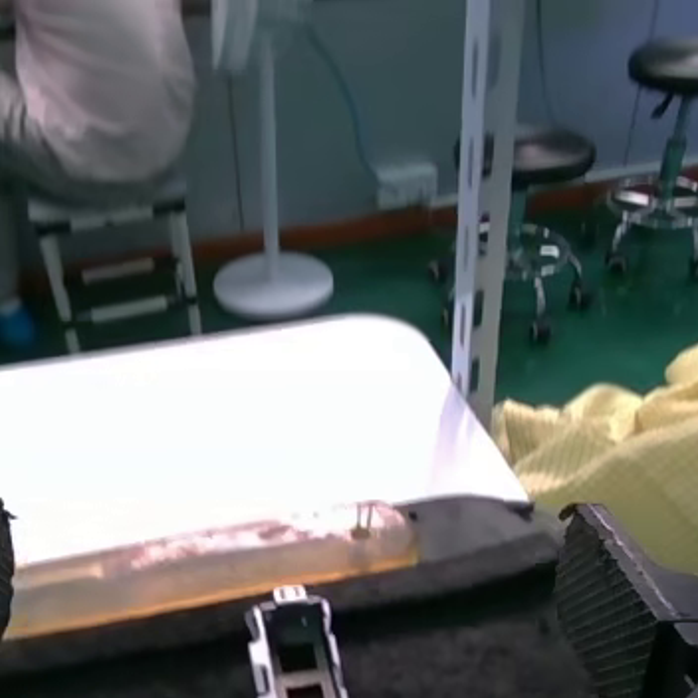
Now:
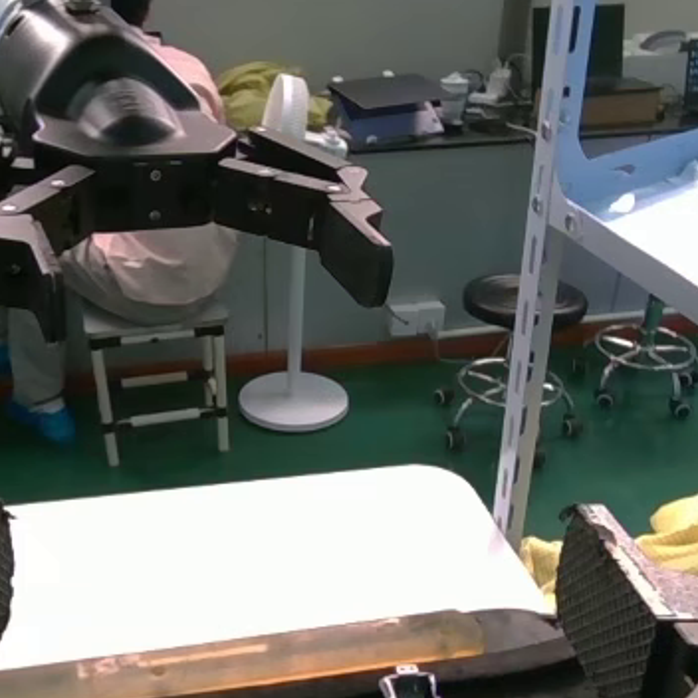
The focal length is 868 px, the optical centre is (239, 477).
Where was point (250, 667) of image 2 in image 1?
[74, 600]
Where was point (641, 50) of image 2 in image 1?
out of view
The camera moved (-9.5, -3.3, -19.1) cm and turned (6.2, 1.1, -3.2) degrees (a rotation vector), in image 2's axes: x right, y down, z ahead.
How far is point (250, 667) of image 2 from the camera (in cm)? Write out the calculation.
In image 1: (74, 600)
Lens distortion: small
Without the rotation = (74, 600) rotated by (-6.2, -1.1, 3.2) degrees = (44, 688)
Disparity in x = 44 − 250 = -206 px
Pixels from centre = 44 − 239 = -195 px
Depth = (focal length × move right − pixels from centre × move ahead) ÷ disparity = (868 × (-9.5) − (-195) × (-19.1)) ÷ (-206) = (-8246 − 3724.5) ÷ (-206) = -11970.5 ÷ (-206) = 58.1 cm
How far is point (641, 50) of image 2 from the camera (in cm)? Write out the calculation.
In image 1: out of view, so can't triangulate
Estimated depth ≈ 260.0 cm
